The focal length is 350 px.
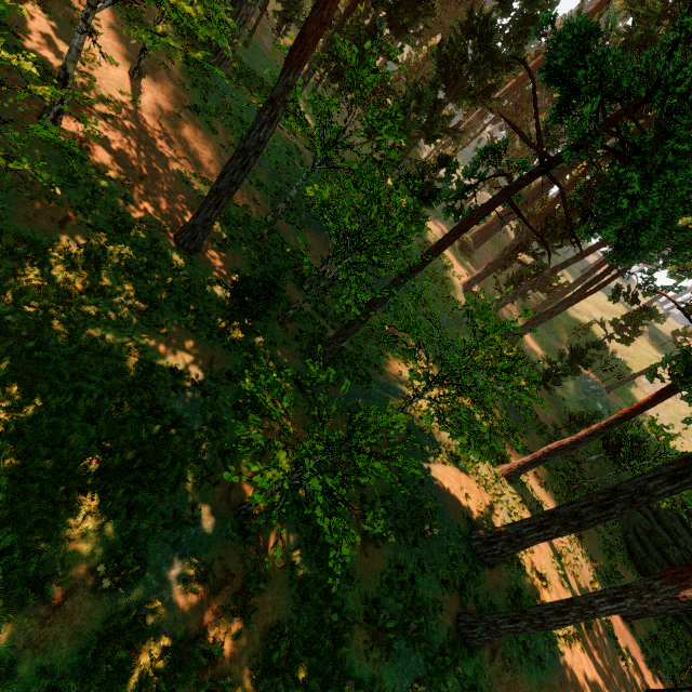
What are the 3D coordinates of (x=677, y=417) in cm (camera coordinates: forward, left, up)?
(4391, -4205, -912)

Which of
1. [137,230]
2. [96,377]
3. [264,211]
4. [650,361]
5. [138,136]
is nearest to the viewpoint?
[96,377]

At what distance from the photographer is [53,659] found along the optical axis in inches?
220

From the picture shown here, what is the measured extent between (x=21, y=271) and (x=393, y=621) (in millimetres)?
13362

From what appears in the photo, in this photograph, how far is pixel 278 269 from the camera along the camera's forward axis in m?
10.7

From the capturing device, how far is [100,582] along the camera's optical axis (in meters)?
6.50

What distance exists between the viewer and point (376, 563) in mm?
10812

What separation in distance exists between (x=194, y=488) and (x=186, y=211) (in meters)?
11.9

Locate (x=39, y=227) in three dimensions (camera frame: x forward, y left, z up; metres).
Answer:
(9.78, 8.67, 3.35)

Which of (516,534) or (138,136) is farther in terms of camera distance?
(138,136)

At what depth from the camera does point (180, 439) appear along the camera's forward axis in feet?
30.1

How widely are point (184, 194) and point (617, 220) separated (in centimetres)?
1645

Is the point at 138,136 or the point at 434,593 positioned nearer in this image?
the point at 434,593

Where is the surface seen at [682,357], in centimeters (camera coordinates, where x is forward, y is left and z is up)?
(1184, -1153, -39)

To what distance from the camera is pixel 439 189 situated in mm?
23422

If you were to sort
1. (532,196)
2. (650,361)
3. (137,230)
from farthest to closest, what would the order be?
(650,361) → (532,196) → (137,230)

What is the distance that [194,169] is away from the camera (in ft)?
56.9

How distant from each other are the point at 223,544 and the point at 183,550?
3.02ft

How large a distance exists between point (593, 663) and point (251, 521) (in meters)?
15.3

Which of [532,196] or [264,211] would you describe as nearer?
[264,211]

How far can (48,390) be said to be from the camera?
307 inches

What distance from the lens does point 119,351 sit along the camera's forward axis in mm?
9414

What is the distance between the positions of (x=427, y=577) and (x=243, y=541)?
262 inches
